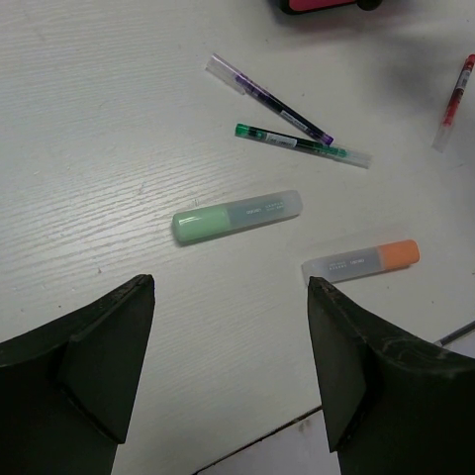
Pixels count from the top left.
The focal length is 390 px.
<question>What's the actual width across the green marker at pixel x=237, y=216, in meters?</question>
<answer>0.026</answer>
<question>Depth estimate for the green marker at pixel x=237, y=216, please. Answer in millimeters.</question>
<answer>331</answer>
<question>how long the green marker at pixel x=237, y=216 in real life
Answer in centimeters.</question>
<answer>11.9</answer>
